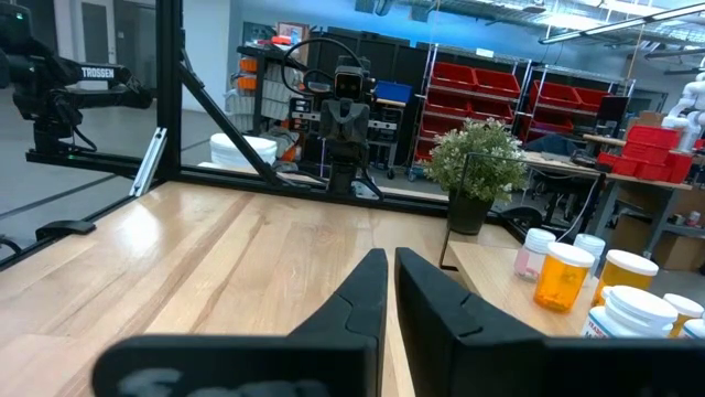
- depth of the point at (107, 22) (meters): 4.21
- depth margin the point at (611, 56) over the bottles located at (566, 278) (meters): 3.81
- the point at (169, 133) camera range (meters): 0.71
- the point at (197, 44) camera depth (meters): 4.29
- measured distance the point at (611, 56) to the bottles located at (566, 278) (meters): 5.07
